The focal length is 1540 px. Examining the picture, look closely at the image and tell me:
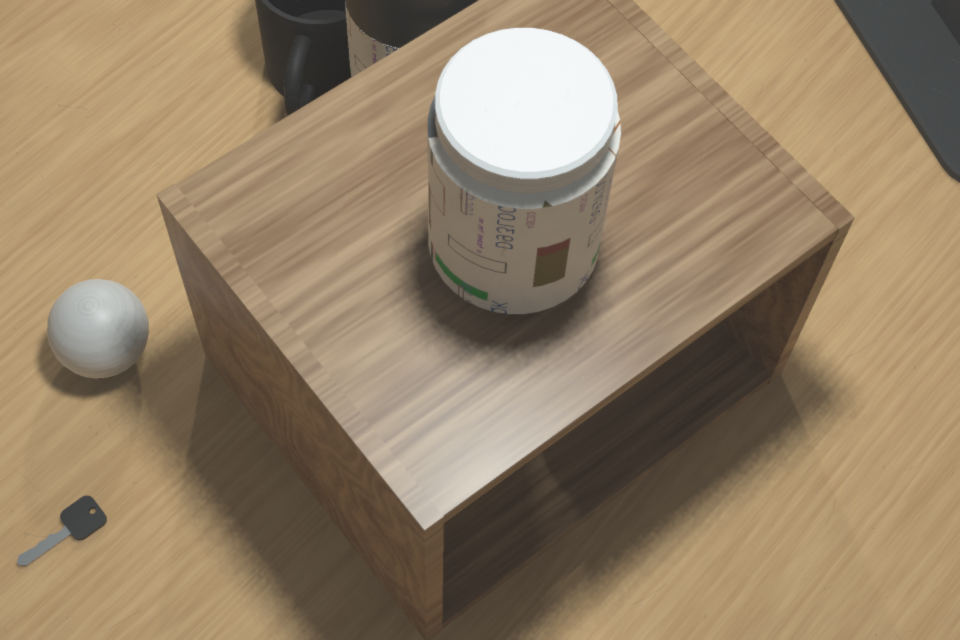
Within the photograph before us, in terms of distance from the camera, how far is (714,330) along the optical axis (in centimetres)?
91.2

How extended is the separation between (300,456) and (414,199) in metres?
0.17

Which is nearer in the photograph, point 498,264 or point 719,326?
point 498,264

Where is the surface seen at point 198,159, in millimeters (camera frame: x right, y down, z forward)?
(-177, -101, 969)

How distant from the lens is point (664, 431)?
88.1 cm

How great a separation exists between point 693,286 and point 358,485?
186 millimetres

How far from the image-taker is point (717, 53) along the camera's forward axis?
101.7 centimetres

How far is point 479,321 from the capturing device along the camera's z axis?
720 mm

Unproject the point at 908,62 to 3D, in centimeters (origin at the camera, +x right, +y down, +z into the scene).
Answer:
(27.9, -16.8, 100.6)

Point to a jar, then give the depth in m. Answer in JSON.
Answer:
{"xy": [520, 169], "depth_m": 0.617}

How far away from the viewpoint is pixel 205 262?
741 mm

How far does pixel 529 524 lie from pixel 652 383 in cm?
11.3

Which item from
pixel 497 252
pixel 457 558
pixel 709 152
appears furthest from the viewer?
pixel 457 558

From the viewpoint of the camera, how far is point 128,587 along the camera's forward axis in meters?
0.84

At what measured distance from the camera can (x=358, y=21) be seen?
0.83 meters

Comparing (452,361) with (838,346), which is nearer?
(452,361)

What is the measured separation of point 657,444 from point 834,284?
0.526 ft

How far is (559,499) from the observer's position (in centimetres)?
86.1
